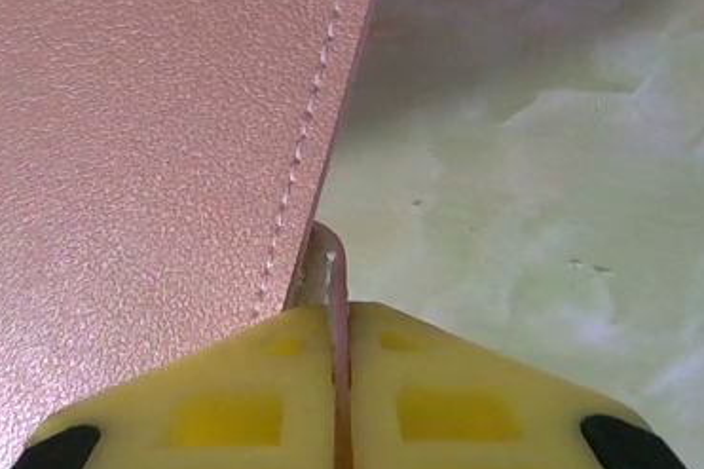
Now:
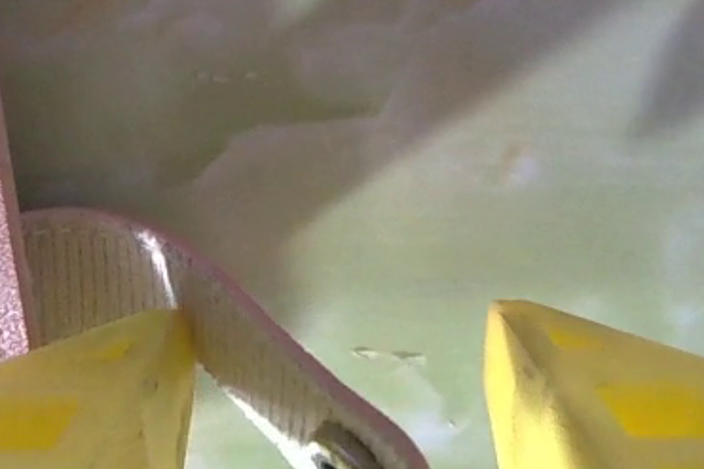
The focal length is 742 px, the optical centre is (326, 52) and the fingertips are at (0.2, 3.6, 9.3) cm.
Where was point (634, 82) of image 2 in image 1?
out of view
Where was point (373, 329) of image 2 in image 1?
[587, 247]
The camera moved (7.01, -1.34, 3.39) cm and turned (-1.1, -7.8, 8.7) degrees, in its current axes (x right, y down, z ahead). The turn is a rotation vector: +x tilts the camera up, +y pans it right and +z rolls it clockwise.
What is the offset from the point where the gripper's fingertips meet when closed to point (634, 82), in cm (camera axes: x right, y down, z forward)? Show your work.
Match in image 1: out of view, so can't triangulate
Estimated depth ≈ 9.9 cm
Right of the camera = (x − centre x) × depth ÷ focal length = (634 − 326) × 9.9 ÷ 742 = 4.1 cm
Down from the camera = (y − centre y) × depth ÷ focal length = (82 − 52) × 9.9 ÷ 742 = 0.4 cm
Offset = (right, down, depth) − fingertips = (4.1, 0.4, 9.9) − (0.2, 3.6, 9.3) = (3.9, -3.2, 0.6) cm
Would the fingertips close on that exact spot? no
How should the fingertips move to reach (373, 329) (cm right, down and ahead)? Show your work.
Match in image 1: (587, 247)
Lens distortion: small
With the camera's turn undone = (587, 247) rotated by (1.1, 7.8, -8.7) degrees = (733, 192)
Parallax in x = 733 − 373 = 360 px
Pixels from centre = 733 − 326 = 407 px
Depth = (focal length × move right − pixels from centre × move ahead) ÷ parallax = (742 × 7.01 − 407 × 3.39) ÷ 360 = (5201.42 − 1379.73) ÷ 360 = 3821.69 ÷ 360 = 10.6 cm
Right of the camera = (x − centre x) × depth ÷ focal length = (373 − 326) × 10.6 ÷ 742 = 0.7 cm
Down from the camera = (y − centre y) × depth ÷ focal length = (329 − 52) × 10.6 ÷ 742 = 4.0 cm
Offset = (right, down, depth) − fingertips = (0.7, 4.0, 10.6) − (0.2, 3.6, 9.3) = (0.5, 0.4, 1.3) cm
Would the fingertips close on that exact spot? maybe
